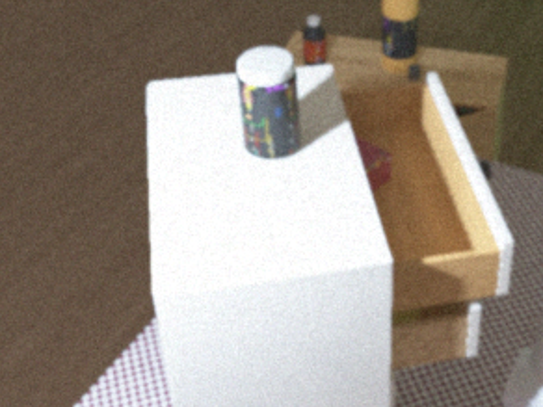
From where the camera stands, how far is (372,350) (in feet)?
3.753

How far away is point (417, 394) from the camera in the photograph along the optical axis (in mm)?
1567

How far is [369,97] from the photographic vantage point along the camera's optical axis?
137.1 centimetres

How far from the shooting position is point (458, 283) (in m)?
1.125

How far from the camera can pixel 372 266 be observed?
1059 mm

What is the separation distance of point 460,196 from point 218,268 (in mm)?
341

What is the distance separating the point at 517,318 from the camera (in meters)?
1.668

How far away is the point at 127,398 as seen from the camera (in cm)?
161.7

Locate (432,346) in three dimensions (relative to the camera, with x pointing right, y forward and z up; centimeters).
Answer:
(19.3, 118.9, -17.4)

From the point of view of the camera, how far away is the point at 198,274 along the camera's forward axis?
1.068 meters

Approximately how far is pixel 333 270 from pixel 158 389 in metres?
0.653

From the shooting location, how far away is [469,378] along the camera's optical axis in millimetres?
1582

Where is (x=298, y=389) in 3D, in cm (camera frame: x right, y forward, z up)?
(3.3, 116.8, -21.4)

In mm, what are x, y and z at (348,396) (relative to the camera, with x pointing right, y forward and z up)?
(92, 1190, -229)
